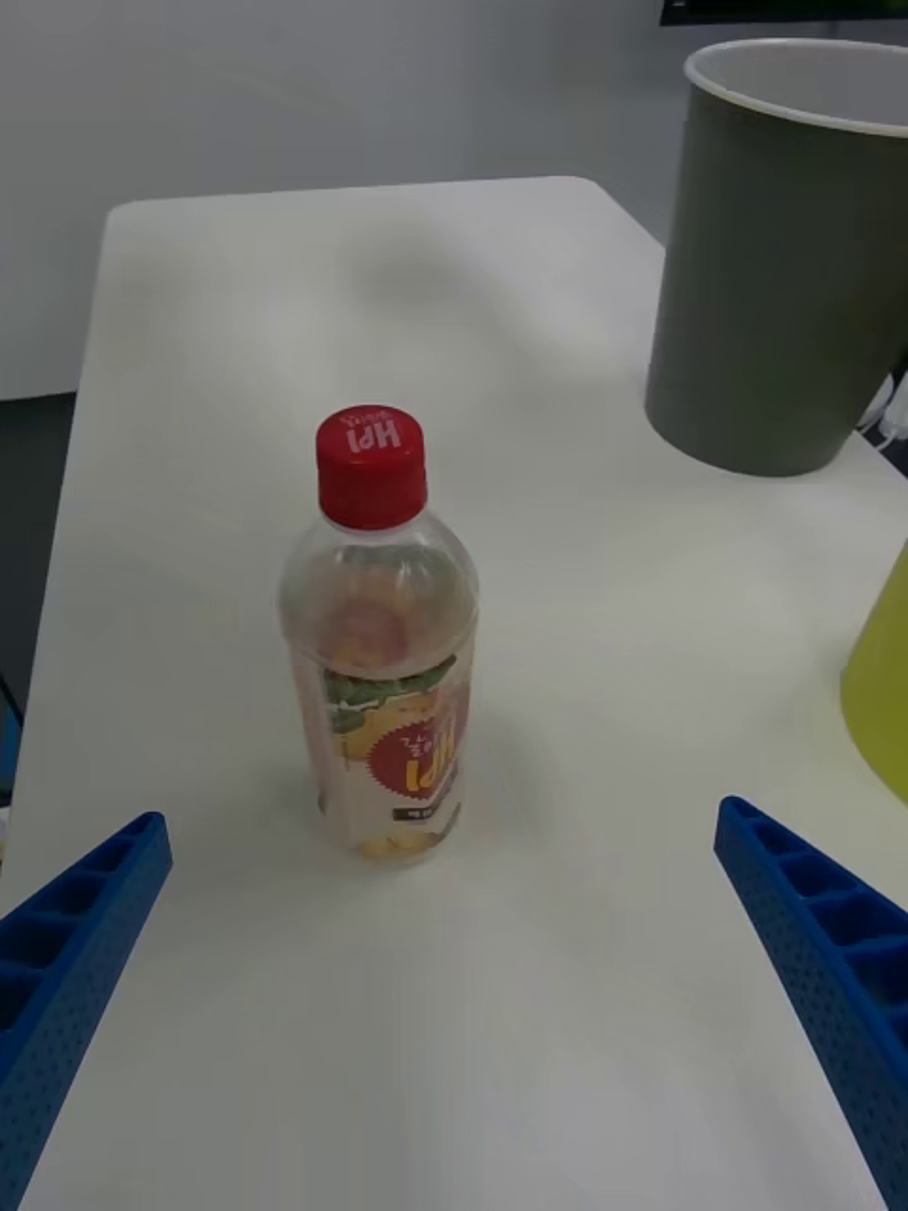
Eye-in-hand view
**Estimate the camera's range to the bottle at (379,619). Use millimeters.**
Roughly 224 millimeters.

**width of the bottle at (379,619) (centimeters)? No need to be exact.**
Roughly 6 centimeters.

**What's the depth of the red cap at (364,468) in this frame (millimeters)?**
Roughly 197 millimeters.

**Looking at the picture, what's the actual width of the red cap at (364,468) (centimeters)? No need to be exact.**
Roughly 3 centimeters.

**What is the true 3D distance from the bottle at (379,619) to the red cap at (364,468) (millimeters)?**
Roughly 49 millimeters.

